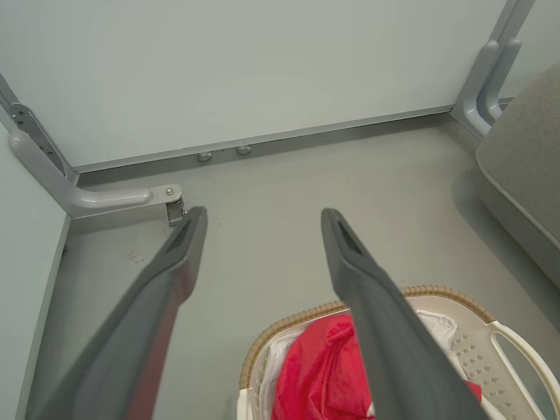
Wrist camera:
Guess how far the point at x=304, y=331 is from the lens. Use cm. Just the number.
32.9

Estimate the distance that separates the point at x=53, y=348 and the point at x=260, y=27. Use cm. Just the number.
63.4

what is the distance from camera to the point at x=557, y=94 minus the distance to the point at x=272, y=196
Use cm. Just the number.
-23.0

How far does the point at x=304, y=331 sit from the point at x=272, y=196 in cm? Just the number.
35.5

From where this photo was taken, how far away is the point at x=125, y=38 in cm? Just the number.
41.9

